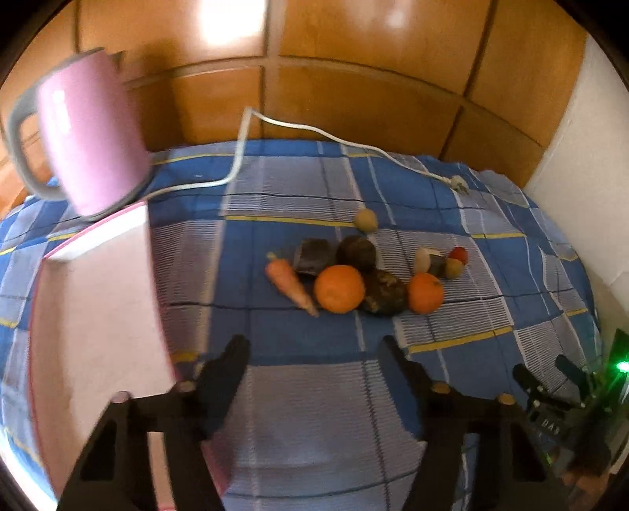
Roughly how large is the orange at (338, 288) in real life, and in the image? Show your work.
Actual size ≈ 4.1 cm
Endpoints: (317, 300), (361, 276)
Size in the image = √((361 - 317)² + (300 - 276)²) = 50 px
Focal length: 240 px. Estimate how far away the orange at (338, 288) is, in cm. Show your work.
Depth = focal length × actual size / size in the image = 240 × 4.1 / 50 = 19.7 cm
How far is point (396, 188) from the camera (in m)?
0.336
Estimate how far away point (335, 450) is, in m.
0.140
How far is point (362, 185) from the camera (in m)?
0.332
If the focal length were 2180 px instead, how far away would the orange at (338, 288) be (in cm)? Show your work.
Depth = focal length × actual size / size in the image = 2180 × 4.1 / 50 = 178.8 cm
